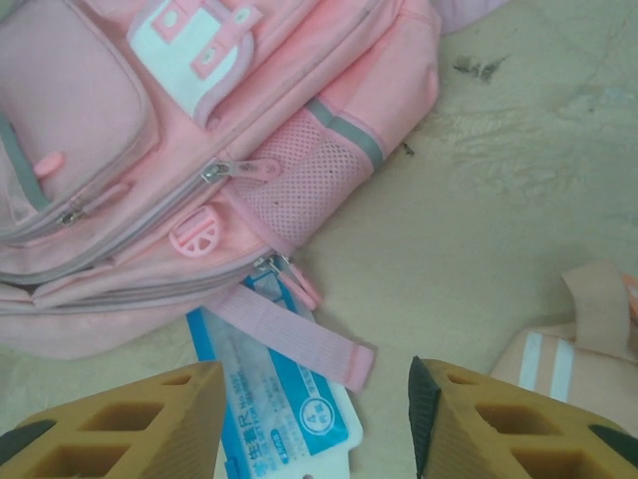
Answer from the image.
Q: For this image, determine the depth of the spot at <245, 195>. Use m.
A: 0.227m
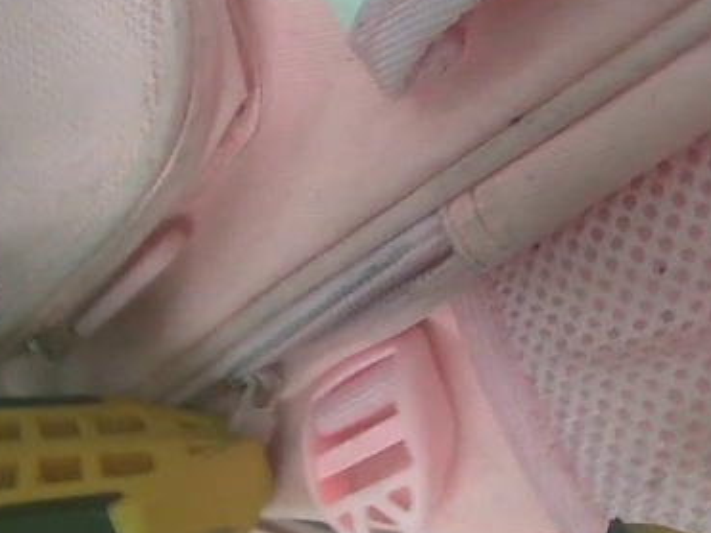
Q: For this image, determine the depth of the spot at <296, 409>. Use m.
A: 0.149m
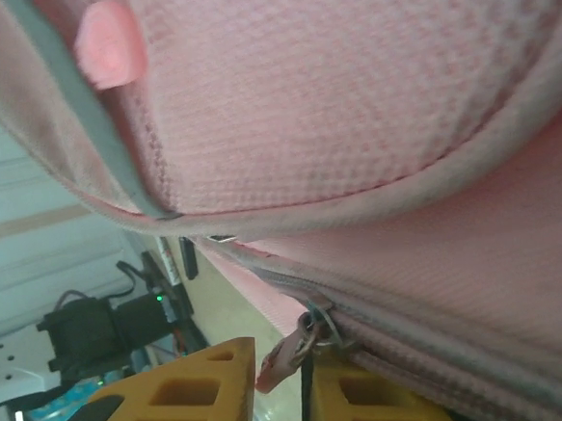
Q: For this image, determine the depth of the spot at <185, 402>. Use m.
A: 0.073m
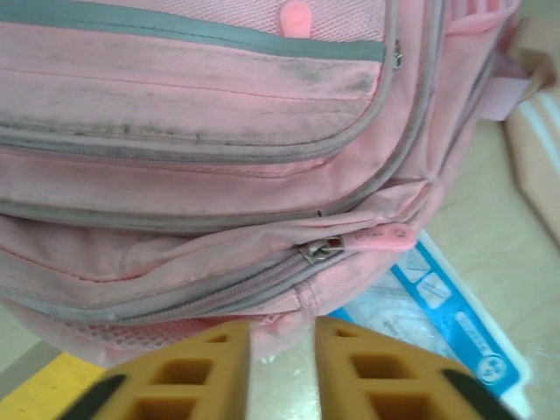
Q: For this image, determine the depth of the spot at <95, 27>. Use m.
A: 0.133m
